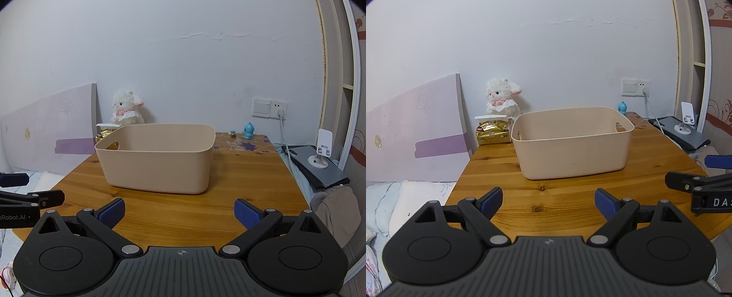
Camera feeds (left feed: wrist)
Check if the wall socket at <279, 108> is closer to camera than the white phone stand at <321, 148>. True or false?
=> False
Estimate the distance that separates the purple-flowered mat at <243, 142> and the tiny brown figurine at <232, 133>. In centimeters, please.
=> 7.1 centimeters
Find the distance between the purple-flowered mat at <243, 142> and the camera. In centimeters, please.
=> The depth is 67.3 centimeters.
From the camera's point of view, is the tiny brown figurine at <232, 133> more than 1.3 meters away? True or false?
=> False
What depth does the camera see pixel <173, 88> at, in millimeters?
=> 747 millimeters from the camera.
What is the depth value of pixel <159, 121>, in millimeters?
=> That's 823 millimeters.
